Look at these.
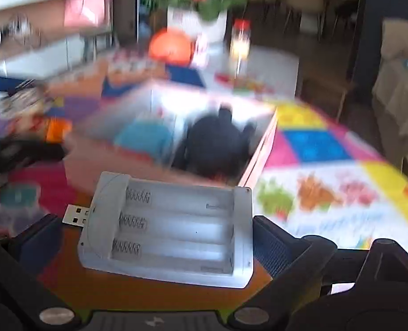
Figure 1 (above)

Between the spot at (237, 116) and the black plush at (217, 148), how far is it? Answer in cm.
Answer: About 8.4 cm
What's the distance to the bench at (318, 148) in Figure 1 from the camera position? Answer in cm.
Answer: About 48.8 cm
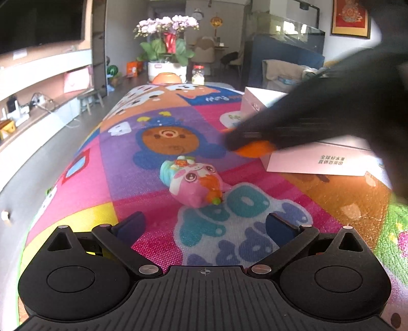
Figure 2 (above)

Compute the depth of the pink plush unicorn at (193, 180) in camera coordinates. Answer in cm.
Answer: About 16.0 cm
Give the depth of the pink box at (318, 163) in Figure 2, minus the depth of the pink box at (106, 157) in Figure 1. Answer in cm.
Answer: -9.6 cm
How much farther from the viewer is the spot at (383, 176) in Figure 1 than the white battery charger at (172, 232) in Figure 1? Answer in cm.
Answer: About 31.6 cm
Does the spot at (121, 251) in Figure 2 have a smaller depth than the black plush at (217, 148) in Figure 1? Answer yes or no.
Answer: Yes
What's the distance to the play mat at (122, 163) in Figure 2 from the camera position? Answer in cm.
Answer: About 21.1 cm
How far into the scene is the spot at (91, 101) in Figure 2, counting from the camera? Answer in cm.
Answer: About 190.1 cm
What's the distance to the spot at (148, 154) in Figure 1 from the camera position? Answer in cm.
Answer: About 37.8 cm
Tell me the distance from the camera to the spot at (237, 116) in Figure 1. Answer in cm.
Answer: About 43.8 cm
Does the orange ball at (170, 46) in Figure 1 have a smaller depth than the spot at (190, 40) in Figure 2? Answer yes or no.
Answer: Yes
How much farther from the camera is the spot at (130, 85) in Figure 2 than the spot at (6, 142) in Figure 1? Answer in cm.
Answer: 284.5 cm
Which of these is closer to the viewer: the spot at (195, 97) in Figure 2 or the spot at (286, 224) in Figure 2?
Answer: The spot at (286, 224) in Figure 2
